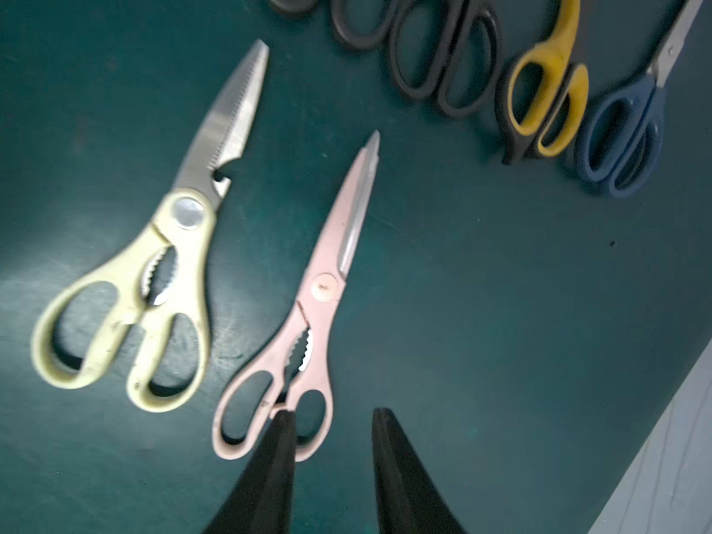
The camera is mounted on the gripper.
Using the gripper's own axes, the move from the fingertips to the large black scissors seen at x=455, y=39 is 7 cm right, 12 cm up and 14 cm forward.
